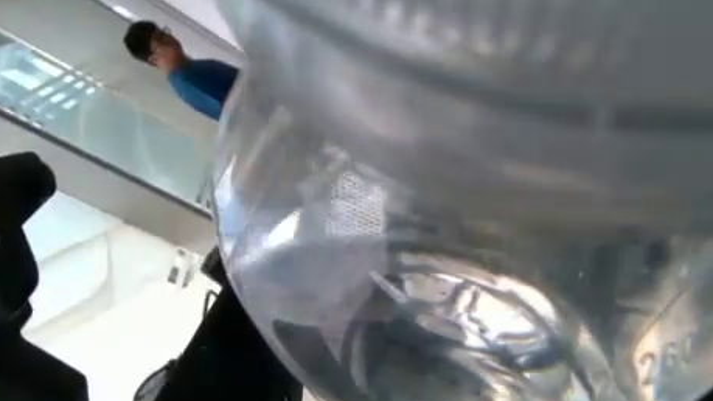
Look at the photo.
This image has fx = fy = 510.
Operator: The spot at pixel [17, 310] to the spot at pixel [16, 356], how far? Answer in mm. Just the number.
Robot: 33
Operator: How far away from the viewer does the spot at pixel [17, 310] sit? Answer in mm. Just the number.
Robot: 290
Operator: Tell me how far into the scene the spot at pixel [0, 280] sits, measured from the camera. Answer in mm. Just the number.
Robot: 273
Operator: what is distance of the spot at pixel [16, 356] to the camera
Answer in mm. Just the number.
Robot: 301
